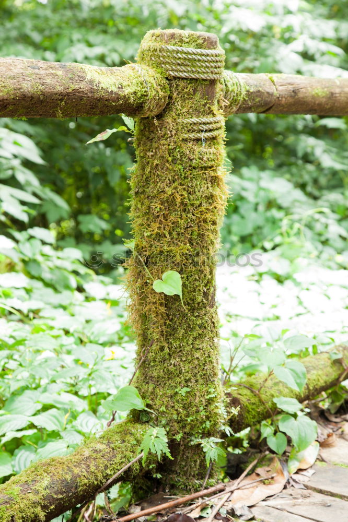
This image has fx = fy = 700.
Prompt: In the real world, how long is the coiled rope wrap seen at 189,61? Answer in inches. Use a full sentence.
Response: From one end to the other, the coiled rope wrap seen at 189,61 is roughly 6 inches.

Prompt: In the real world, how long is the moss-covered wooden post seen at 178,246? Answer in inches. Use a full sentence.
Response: From one end to the other, the moss-covered wooden post seen at 178,246 is roughly 39 inches.

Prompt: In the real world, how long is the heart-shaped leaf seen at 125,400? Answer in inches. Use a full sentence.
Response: From one end to the other, the heart-shaped leaf seen at 125,400 is roughly 3 inches.

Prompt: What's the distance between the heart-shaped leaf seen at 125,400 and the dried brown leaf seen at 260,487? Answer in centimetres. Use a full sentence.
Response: Measured in 3D, the distance from the heart-shaped leaf seen at 125,400 to the dried brown leaf seen at 260,487 is 39 centimetres.

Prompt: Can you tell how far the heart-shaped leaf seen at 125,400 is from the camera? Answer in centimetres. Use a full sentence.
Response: From where the picture was taken, the heart-shaped leaf seen at 125,400 is about 145 centimetres away.

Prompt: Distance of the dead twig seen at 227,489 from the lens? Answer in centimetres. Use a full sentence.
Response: From where the picture was taken, the dead twig seen at 227,489 is about 154 centimetres away.

